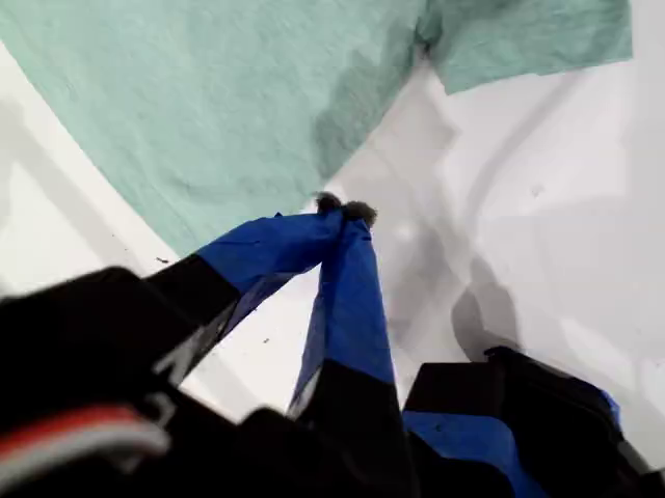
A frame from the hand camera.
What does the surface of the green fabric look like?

It is a plain pale green with faint wrinkles and no printed pattern.

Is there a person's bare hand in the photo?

No, there isn't.

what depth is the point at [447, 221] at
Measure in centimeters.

approximately 28.0 cm

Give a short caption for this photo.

Robot gripper over pale green cloth

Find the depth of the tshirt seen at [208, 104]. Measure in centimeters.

approximately 31.3 cm

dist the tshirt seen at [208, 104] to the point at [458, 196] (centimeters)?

approximately 16.1 cm

